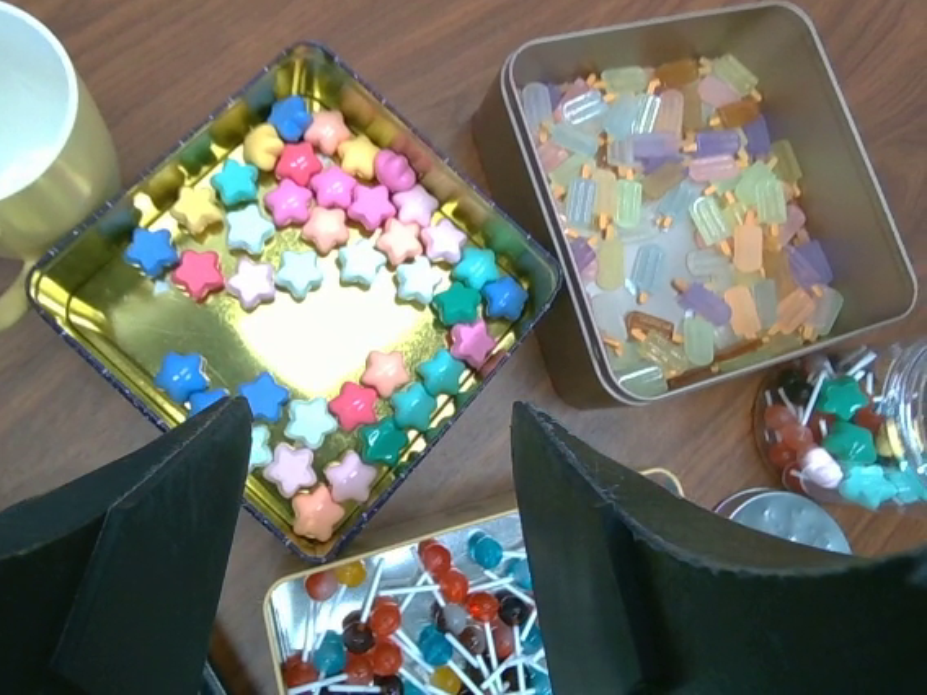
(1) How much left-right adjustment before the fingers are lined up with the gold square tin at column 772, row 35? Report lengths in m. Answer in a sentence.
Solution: The lateral shift required before the jaws line up with the gold square tin at column 772, row 35 is 0.214 m right.
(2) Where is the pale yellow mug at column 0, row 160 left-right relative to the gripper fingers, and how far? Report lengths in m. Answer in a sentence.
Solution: Lining my fingers up with the pale yellow mug at column 0, row 160 takes a sideways move of 0.158 m left.
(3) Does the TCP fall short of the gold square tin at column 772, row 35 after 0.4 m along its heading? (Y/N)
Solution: N
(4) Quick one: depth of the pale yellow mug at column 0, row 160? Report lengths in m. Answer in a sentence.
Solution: The pale yellow mug at column 0, row 160 is at a depth of 0.253 m.
